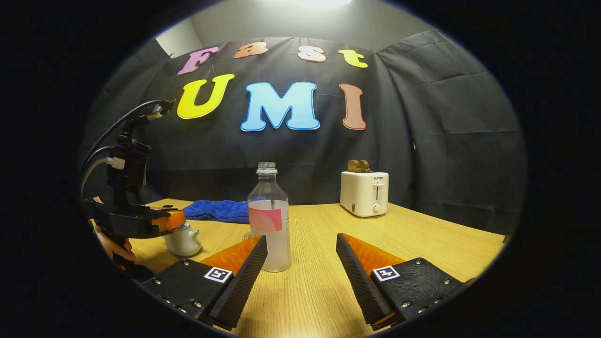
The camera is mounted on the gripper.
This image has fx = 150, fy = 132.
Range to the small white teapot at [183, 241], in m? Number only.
0.173
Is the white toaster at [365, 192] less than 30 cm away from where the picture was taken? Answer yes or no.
no
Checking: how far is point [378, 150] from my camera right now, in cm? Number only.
68.4
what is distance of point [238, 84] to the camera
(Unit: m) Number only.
0.629
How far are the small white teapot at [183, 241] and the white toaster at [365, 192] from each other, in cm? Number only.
47.5
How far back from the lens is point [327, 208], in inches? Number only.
23.9
